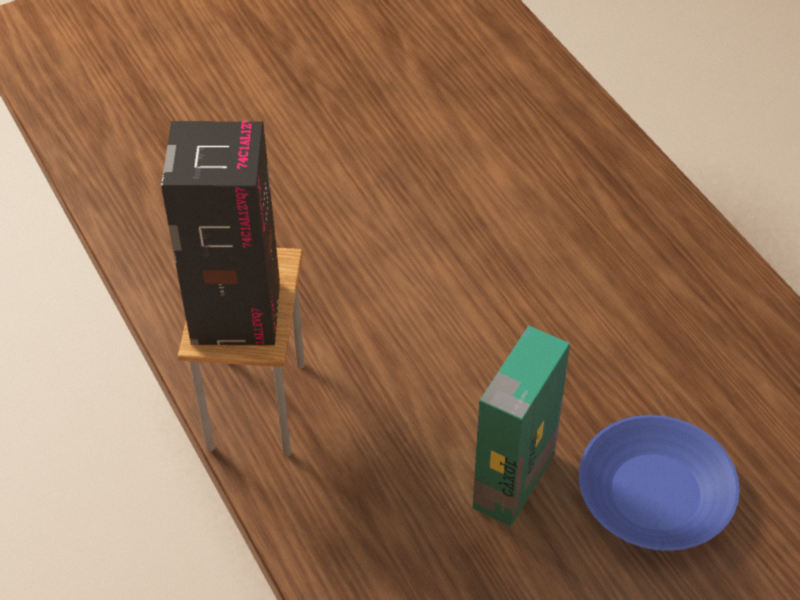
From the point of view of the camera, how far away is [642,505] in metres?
1.35

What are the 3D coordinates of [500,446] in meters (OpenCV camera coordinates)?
(0.086, 0.125, 1.255)

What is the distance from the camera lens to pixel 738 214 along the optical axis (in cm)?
244.3

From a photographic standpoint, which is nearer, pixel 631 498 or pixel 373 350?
pixel 631 498

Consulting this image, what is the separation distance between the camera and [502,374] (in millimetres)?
1239

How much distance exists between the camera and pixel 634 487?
1.36 metres

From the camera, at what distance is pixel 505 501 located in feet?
4.31

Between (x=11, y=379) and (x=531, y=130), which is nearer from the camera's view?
(x=531, y=130)

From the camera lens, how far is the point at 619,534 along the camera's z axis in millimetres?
1311

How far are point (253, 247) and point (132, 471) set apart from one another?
1.03 m

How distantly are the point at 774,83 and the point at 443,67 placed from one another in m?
1.10

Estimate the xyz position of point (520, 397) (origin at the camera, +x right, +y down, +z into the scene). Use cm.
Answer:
(10.1, 8.1, 122.4)

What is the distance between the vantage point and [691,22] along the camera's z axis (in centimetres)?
275.5

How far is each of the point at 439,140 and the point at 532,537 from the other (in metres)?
0.52

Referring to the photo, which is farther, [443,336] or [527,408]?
[443,336]

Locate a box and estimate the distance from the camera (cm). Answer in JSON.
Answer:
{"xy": [519, 424], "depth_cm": 121.6}

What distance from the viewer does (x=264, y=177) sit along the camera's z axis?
117.6cm

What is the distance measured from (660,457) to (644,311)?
18.1 cm
